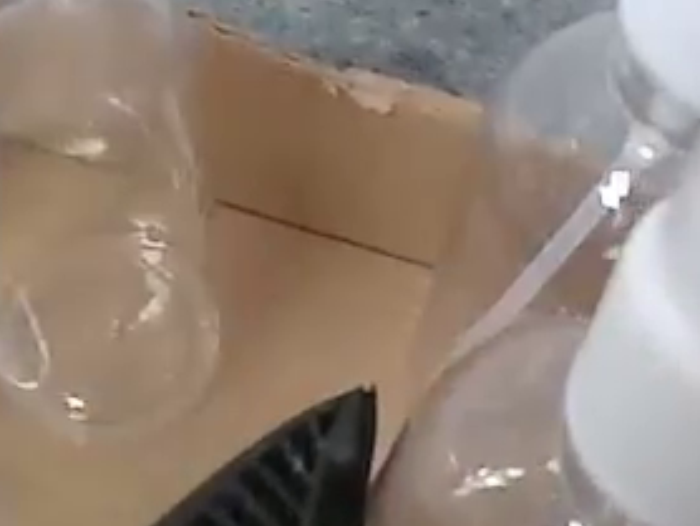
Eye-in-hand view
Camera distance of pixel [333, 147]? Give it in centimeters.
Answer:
roughly 27.8 centimeters
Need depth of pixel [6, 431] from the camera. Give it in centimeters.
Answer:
roughly 27.6 centimeters
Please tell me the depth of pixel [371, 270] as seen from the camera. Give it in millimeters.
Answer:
roughly 296 millimeters
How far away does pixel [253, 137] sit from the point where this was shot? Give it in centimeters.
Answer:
roughly 28.4 centimeters
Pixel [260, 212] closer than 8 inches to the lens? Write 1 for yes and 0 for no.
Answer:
0
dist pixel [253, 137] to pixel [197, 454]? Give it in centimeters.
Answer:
roughly 7.7 centimeters
